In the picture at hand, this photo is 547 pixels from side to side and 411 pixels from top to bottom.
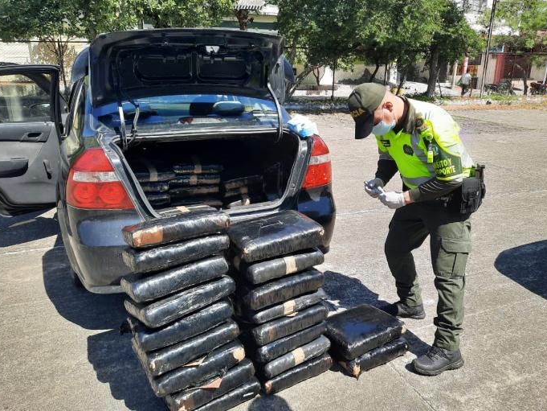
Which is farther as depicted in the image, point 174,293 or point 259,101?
point 259,101

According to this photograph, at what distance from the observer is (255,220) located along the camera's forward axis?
286 centimetres

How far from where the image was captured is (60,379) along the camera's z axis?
2815 mm

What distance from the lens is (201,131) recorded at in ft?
10.0

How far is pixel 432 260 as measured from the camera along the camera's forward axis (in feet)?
9.56

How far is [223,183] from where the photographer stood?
3.92 m

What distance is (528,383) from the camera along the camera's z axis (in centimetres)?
274

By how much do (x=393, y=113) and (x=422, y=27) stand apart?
13709 millimetres

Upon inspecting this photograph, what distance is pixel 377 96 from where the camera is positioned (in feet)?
8.85

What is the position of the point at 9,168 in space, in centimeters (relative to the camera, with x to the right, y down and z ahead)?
(-261, -37, 469)

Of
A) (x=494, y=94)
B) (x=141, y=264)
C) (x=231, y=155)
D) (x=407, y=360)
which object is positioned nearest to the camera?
(x=141, y=264)

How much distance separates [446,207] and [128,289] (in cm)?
187

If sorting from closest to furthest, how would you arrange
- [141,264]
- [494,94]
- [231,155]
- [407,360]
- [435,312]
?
[141,264] < [407,360] < [435,312] < [231,155] < [494,94]

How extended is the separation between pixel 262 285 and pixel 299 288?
0.75 feet

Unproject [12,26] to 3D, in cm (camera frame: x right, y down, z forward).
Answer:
(-616, -423, 1120)

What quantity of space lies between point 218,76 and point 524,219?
156 inches

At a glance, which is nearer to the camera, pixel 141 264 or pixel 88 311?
pixel 141 264

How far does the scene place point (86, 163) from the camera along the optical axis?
2.80 m

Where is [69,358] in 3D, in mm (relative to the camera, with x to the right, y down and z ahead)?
(-1301, 973, 3020)

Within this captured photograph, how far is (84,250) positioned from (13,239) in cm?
273

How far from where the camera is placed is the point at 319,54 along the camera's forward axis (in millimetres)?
15504

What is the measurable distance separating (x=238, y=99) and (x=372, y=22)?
1122 cm

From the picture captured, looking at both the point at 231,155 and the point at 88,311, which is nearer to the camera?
the point at 88,311
